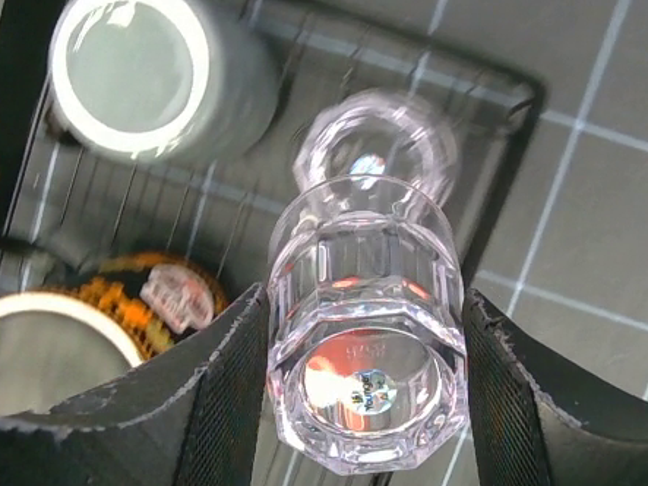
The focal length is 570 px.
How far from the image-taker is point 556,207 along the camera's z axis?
35.0cm

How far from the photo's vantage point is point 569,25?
13.06 inches

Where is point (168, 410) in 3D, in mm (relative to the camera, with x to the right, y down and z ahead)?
(-19, 20, 72)

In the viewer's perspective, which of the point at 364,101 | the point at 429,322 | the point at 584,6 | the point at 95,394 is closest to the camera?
the point at 95,394

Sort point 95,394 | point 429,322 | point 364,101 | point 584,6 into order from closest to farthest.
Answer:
point 95,394 < point 429,322 < point 364,101 < point 584,6

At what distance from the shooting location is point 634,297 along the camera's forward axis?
351mm

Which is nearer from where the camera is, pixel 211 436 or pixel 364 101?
pixel 211 436

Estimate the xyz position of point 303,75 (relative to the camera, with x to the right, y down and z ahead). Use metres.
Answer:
(-0.012, -0.105, 0.360)

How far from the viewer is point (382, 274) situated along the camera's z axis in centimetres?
13.6

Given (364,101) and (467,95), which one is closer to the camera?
(364,101)

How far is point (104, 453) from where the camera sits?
53mm

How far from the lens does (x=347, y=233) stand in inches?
5.94

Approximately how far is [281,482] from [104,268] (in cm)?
20.1

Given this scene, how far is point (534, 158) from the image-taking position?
34.7cm

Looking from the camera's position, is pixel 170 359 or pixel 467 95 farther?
pixel 467 95

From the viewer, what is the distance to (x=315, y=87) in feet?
1.18

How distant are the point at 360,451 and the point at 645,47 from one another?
31.5 cm

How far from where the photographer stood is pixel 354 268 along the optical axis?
5.44 inches

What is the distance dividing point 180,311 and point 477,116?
208 mm

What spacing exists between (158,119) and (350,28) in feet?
0.49

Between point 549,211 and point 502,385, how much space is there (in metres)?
0.29

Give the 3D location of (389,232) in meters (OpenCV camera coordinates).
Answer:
(0.017, -0.003, 0.149)

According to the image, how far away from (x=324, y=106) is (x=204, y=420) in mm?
302
